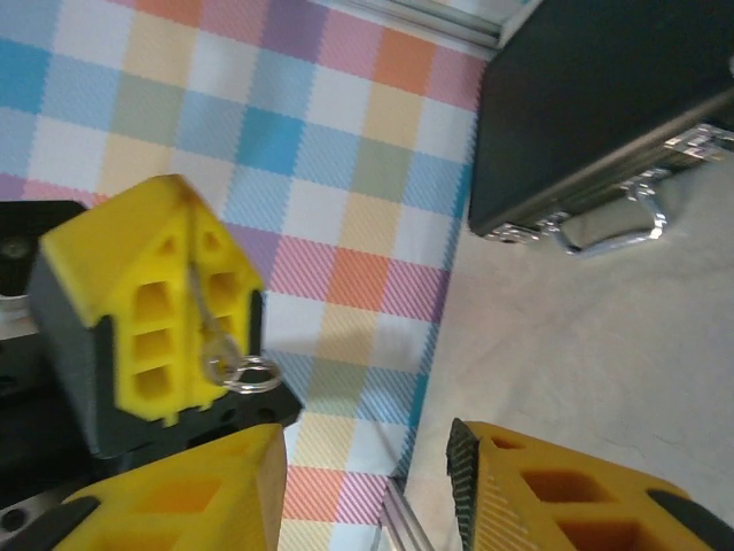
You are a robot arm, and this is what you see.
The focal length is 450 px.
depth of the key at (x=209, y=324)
12.3 cm
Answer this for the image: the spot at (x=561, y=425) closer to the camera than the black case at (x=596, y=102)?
no
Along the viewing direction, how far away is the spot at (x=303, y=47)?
67.3 cm
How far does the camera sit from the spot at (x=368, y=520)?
73.7 cm
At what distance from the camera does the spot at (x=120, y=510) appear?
6.0 cm
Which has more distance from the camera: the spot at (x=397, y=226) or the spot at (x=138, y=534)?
the spot at (x=397, y=226)
